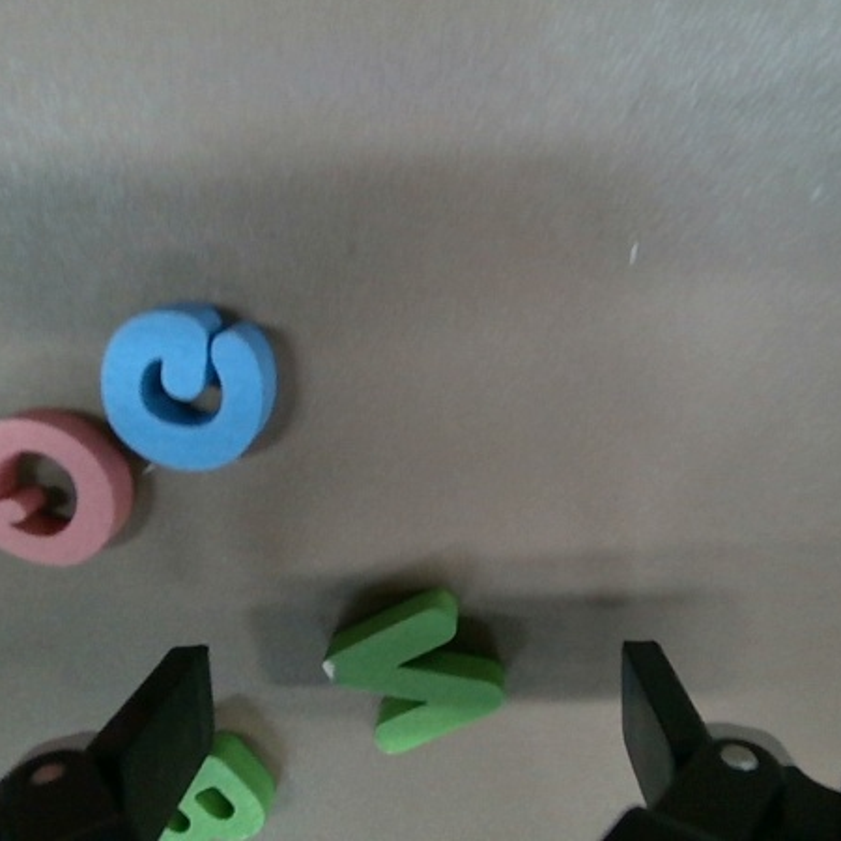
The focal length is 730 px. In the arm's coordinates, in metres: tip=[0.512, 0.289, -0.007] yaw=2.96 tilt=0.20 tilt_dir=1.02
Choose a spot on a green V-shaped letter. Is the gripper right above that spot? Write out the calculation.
Green V-shaped letter: at (417, 671)
Going straight down, the gripper lands at: (416, 658)
Error right in the image ≈ 0.002 m
Error up in the image ≈ 0.005 m
Image right, in the arm's axes = (cos(yaw), sin(yaw)) = (cos(2.96), sin(2.96)) = (-0.984, 0.181)
Image up, in the arm's axes = (-sin(yaw), cos(yaw)) = (-0.181, -0.984)
Move = error right × image right + error up × image up = 0.002 × (-0.984, 0.181) + 0.005 × (-0.181, -0.984) = (-0.003, -0.005) m
Target = tip + move = (0.512, 0.289) + (-0.003, -0.005) = (0.509, 0.284) m
Distance to move = √((-0.003)² + (-0.005)²) = 0.006 m
Lined up (within 0.02 m)? 0.006 < 0.02, so yes
